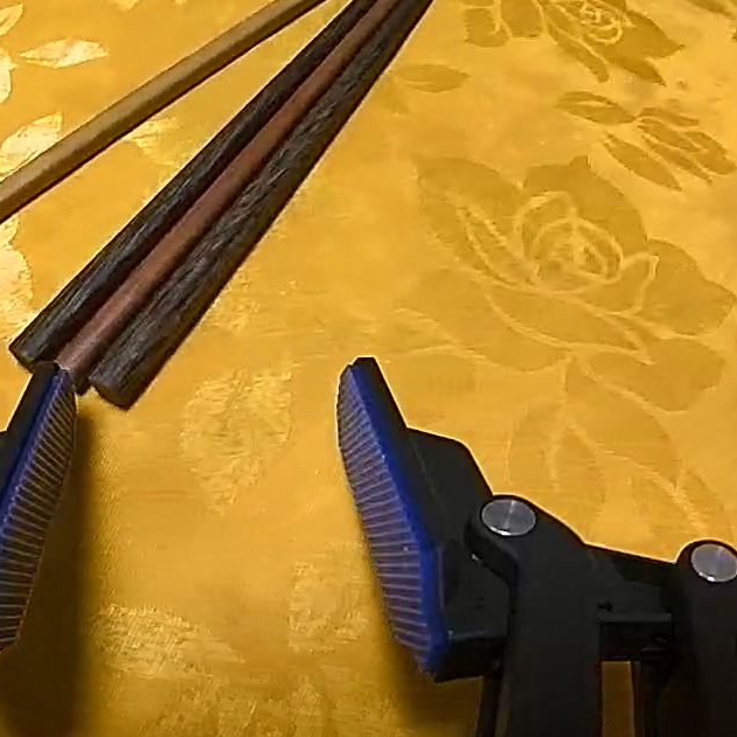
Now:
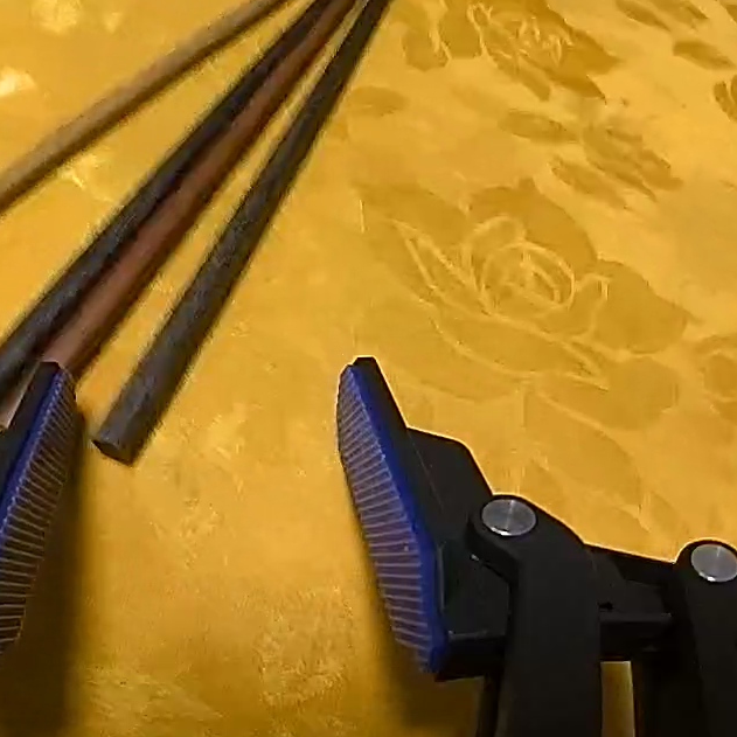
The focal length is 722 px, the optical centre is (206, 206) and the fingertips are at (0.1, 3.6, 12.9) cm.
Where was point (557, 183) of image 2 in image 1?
[611, 162]
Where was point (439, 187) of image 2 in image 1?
[494, 162]
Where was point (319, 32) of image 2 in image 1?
[381, 8]
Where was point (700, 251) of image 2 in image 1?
out of view
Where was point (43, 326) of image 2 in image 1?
[102, 281]
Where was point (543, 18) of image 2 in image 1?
[605, 0]
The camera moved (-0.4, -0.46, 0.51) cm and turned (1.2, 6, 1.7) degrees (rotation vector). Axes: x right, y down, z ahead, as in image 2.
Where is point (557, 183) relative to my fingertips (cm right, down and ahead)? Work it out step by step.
Match in image 1: (611, 162)
Lens distortion: too large to triangulate
Depth by eye ≈ 16.9 cm
Right of the camera ≈ 9.0 cm
Down from the camera ≈ -0.6 cm
Offset = (right, down, depth) - fingertips = (9.0, -0.6, 16.9) - (0.1, 3.6, 12.9) = (8.9, -4.2, 4.0) cm
Between the fingers? no
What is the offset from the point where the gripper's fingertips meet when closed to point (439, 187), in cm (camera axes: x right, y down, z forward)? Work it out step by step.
Match in image 1: (494, 162)
Lens distortion: too large to triangulate
Depth by eye ≈ 16.9 cm
Right of the camera ≈ 5.7 cm
Down from the camera ≈ -0.5 cm
Offset = (right, down, depth) - fingertips = (5.7, -0.5, 16.9) - (0.1, 3.6, 12.9) = (5.6, -4.1, 4.0) cm
Between the fingers? no
